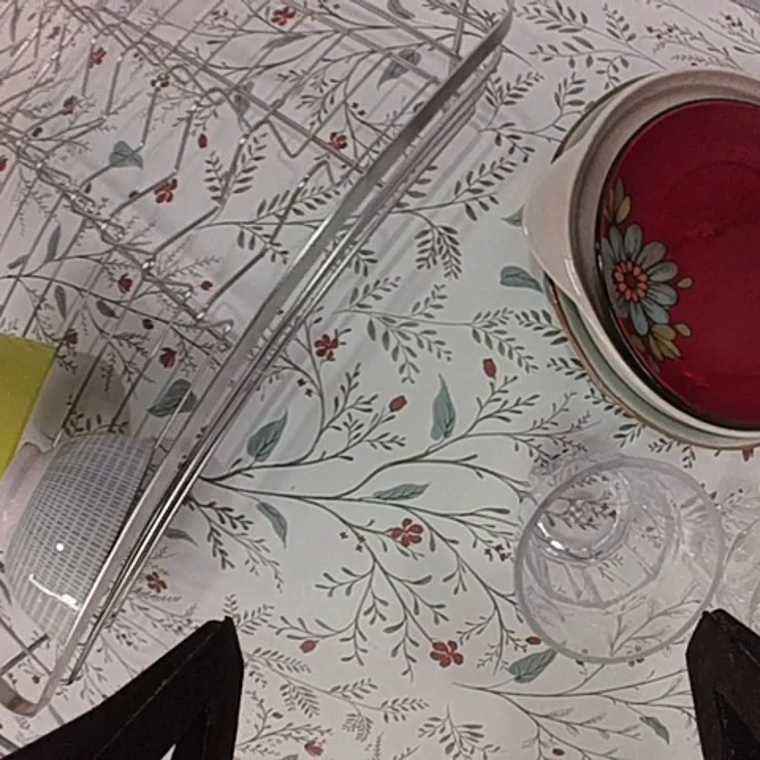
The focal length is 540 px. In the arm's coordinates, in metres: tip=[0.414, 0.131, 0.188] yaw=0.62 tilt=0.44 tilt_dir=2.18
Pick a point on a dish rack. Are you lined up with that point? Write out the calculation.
Dish rack: at (358, 87)
Going straight down, the gripper lands at: (461, 480)
Offset right in the image ≈ -0.054 m
Offset up in the image ≈ 0.220 m
Image right, in the arm's axes = (cos(yaw), sin(yaw)) = (cos(0.62), sin(0.62)) = (0.814, 0.581)
Image up, in the arm's axes = (-sin(yaw), cos(yaw)) = (-0.581, 0.814)
Move = offset right × image right + offset up × image up = -0.054 × (0.814, 0.581) + 0.220 × (-0.581, 0.814) = (-0.172, 0.148) m
New position = tip + move = (0.414, 0.131) + (-0.172, 0.148) = (0.242, 0.279) m
Length of the move = √((-0.172)² + 0.148²) = 0.227 m
Lined up (within 0.02 m)? 0.227 ≥ 0.02, so no
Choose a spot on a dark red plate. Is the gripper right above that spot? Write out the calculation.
Dark red plate: at (735, 249)
Going straight down, the gripper lands at: (461, 480)
Offset right in the image ≈ 0.133 m
Offset up in the image ≈ 0.112 m
Image right, in the arm's axes = (cos(yaw), sin(yaw)) = (cos(0.62), sin(0.62)) = (0.814, 0.581)
Image up, in the arm's axes = (-sin(yaw), cos(yaw)) = (-0.581, 0.814)
Move = offset right × image right + offset up × image up = 0.133 × (0.814, 0.581) + 0.112 × (-0.581, 0.814) = (0.043, 0.168) m
New position = tip + move = (0.414, 0.131) + (0.043, 0.168) = (0.457, 0.299) m
Length of the move = √(0.043² + 0.168²) = 0.173 m
Lined up (within 0.02 m)? 0.173 ≥ 0.02, so no
